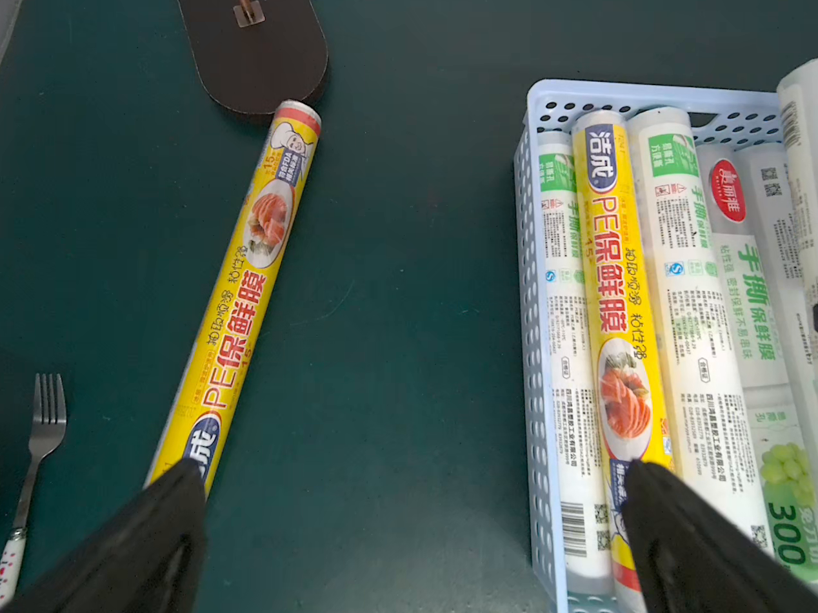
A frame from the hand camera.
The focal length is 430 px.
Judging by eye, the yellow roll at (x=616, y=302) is 11.2 in from the camera.
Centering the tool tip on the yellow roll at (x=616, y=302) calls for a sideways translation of 5.0 in to the right.
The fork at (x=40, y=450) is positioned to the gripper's left.
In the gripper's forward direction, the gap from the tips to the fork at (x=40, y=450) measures 5.9 in.
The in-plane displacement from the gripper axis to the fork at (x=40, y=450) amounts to 10.7 in to the left and 6.8 in down.
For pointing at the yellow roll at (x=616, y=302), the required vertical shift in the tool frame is down.
